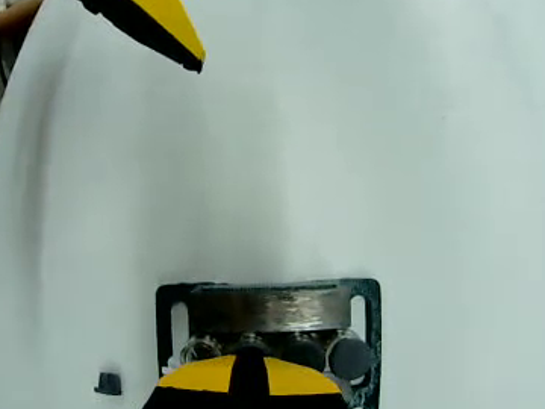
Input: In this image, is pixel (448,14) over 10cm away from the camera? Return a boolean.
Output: true
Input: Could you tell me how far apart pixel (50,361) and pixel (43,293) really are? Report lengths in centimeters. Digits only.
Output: 5.3
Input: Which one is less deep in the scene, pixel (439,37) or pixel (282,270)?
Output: pixel (282,270)
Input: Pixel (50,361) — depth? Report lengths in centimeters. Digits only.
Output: 17.4
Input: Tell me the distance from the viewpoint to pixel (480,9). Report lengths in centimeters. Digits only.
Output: 26.2
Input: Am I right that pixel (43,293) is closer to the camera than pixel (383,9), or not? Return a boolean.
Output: true
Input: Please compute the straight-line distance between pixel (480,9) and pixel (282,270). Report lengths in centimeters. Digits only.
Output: 36.1
